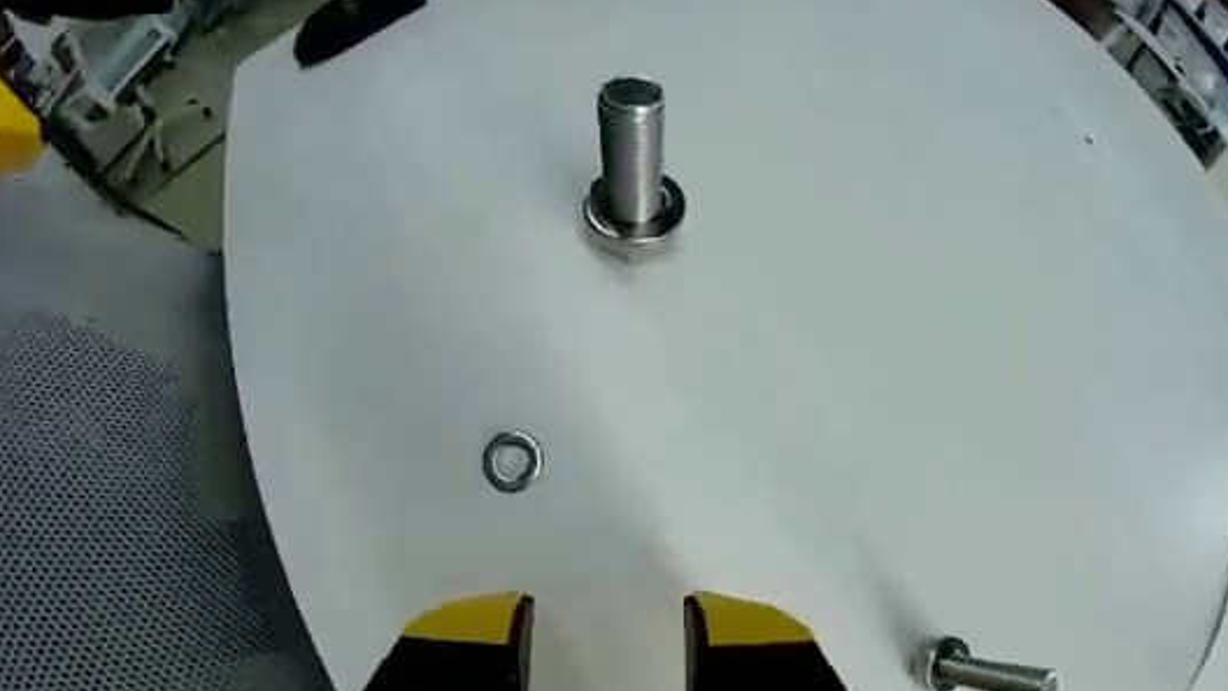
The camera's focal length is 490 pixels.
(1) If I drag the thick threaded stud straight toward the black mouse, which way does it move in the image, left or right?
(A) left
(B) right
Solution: A
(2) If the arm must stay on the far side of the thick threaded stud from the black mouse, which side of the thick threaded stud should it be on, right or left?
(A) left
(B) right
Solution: B
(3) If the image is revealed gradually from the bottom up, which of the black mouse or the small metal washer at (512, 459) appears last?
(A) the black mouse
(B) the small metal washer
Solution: A
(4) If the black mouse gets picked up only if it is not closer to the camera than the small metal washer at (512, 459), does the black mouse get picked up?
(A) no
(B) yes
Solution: B
